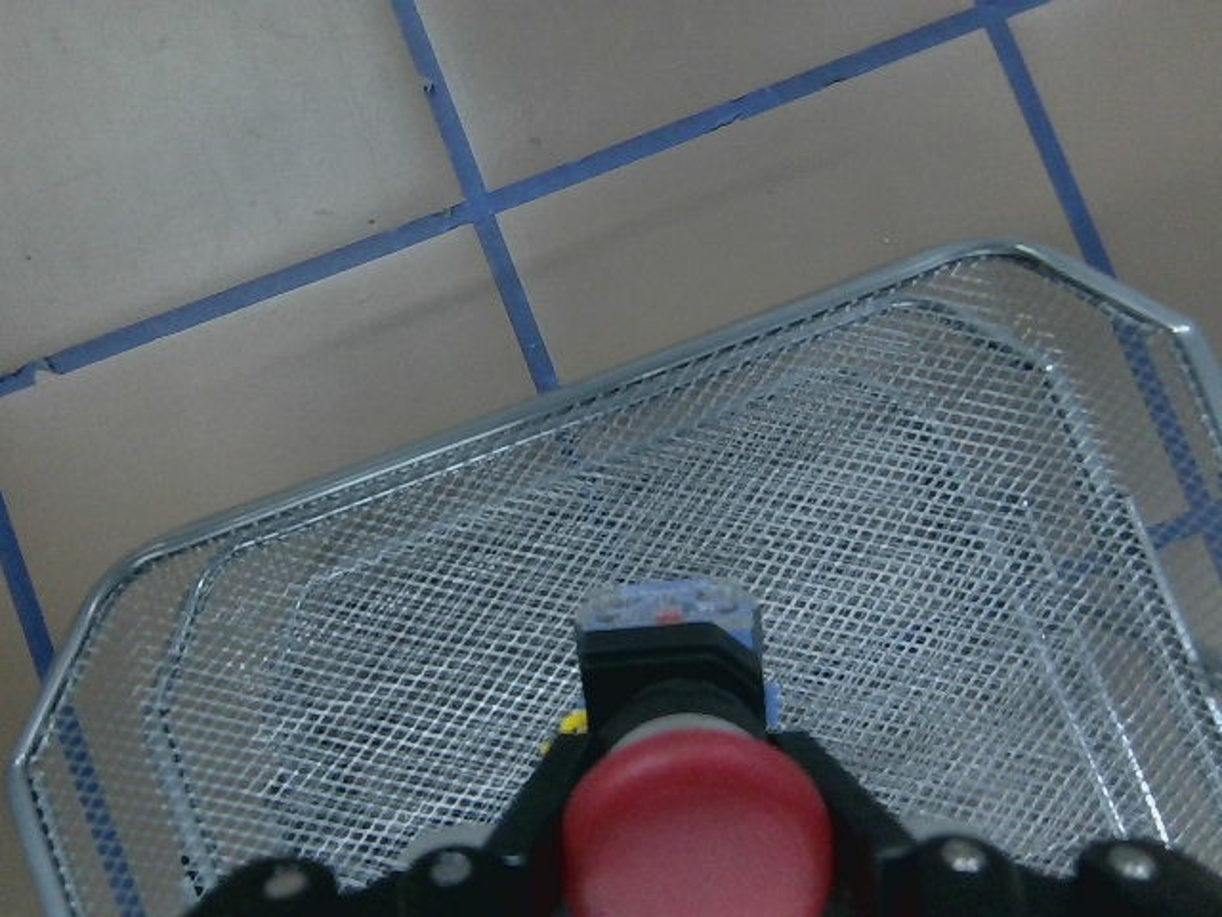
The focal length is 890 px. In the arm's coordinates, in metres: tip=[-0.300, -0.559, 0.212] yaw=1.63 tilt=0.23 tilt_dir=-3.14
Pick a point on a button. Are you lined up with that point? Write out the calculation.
Button: at (695, 816)
Where the gripper would land: (680, 778)
Error right in the image ≈ -0.001 m
Error up in the image ≈ 0.004 m
Image right, in the arm's axes = (cos(yaw), sin(yaw)) = (cos(1.63), sin(1.63)) = (-0.059, 0.998)
Image up, in the arm's axes = (-sin(yaw), cos(yaw)) = (-0.998, -0.059)
Move = error right * image right + error up * image up = -0.001 * (-0.059, 0.998) + 0.004 * (-0.998, -0.059) = (-0.004, -0.001) m
Target = tip + move = (-0.300, -0.559) + (-0.004, -0.001) = (-0.304, -0.560) m
Distance to move = sqrt((-0.004)^2 + (-0.001)^2) = 0.004 m
Lined up (within 0.02 m)? 0.004 < 0.02, so yes
